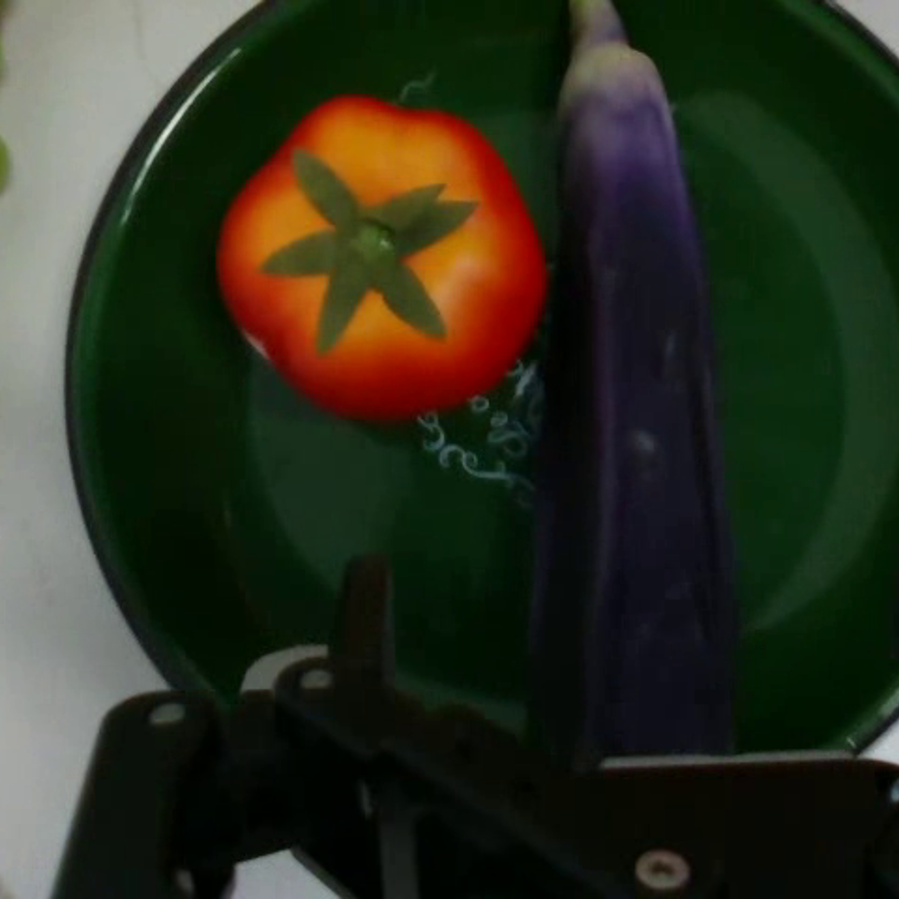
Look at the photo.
To have a horizontal scan of the image reach the tomato at <383, 266> only after the eggplant, should it begin at the left or right edge?
a. left
b. right
b
Suppose the eggplant is dragged straight away from the tomato at <383, 266>. Which way does it move in the camera's view, left or right?
a. right
b. left
a
Sweeping upward from the bottom border of the picture, would the eggplant be reached before the tomato at <383, 266>?
a. no
b. yes
b
To move the green plate at <869, 300> away from the middle of the image, do I slide it right or left?
a. right
b. left
a
